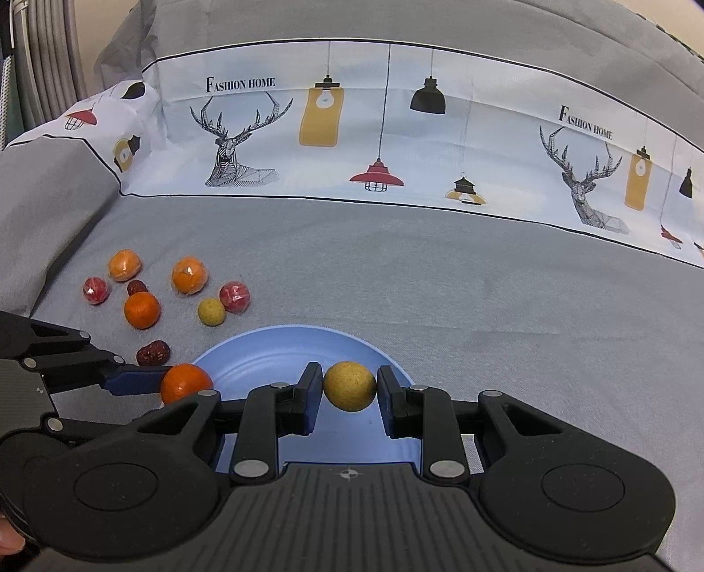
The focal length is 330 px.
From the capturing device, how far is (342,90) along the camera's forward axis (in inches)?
18.53

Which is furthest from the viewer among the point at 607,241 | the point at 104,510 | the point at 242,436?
the point at 607,241

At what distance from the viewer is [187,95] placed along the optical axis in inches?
19.00

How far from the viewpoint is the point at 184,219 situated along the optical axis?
415mm

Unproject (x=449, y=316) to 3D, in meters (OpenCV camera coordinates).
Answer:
(0.092, 0.028, 0.306)

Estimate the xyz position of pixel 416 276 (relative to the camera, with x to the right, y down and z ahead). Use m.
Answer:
(0.067, -0.010, 0.344)

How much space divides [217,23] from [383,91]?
327mm

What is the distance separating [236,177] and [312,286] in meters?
0.28

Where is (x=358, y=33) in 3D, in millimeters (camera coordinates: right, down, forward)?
(10, -408, 422)

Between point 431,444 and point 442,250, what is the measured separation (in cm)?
33.0

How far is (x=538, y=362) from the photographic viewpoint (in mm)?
267

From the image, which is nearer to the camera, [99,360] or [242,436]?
[242,436]

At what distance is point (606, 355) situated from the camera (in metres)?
0.27

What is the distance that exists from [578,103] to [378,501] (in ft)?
2.10

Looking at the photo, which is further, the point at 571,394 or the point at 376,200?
the point at 376,200

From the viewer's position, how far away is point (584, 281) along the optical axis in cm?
34.5

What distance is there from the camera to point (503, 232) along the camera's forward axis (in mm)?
407

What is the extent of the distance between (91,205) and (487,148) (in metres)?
0.63

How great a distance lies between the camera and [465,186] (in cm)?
48.1

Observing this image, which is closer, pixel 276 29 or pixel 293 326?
pixel 293 326

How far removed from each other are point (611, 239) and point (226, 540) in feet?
1.95

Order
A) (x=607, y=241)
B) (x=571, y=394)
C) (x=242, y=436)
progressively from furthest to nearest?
(x=607, y=241)
(x=571, y=394)
(x=242, y=436)

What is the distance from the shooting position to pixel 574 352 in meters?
0.27
